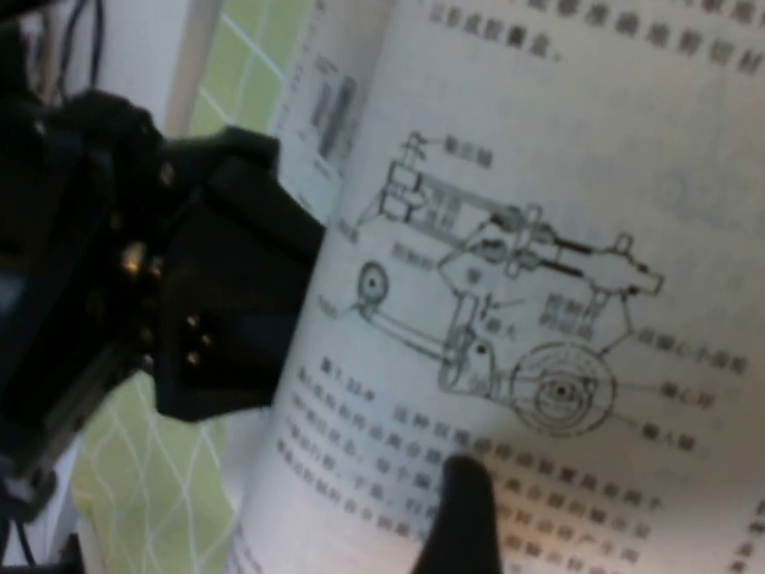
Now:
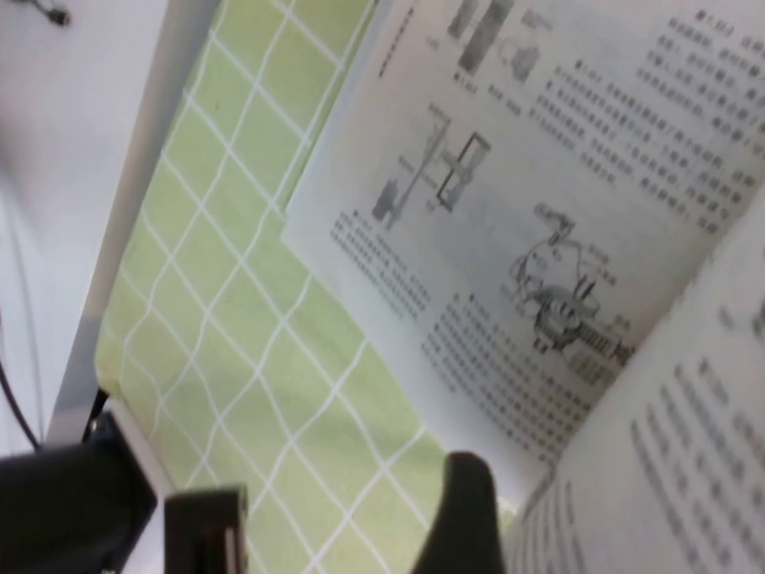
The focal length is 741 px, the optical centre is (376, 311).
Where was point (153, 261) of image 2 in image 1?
hidden
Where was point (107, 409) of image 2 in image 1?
[75, 531]
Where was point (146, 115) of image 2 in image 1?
hidden
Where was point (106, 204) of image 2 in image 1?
hidden
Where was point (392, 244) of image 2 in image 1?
hidden
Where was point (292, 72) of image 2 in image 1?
hidden
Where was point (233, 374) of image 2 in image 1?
[166, 492]
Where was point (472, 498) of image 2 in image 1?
on the gripper
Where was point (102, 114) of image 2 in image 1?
hidden
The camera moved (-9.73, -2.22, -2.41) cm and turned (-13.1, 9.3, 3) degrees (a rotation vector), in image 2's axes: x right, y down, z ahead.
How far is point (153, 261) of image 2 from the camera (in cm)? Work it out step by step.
Match in image 1: hidden, so can't triangulate
Depth by eye ~ 48.0 cm
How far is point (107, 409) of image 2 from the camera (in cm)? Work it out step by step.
Match in image 1: (75, 531)
Lens distortion: small
Without the rotation = (75, 531) rotated by (13.1, -9.3, -3) degrees = (-51, 385)
Parallax in x = -51 - 107 = -158 px
Pixels from centre = -51 - 376 = -427 px
Depth = (focal length * move right - pixels from centre * move ahead) / parallax = (741 * (-9.73) - (-427) * (-2.41)) / (-158) = (-7209.93 - 1029.07) / (-158) = -8239 / (-158) = 52.1 cm
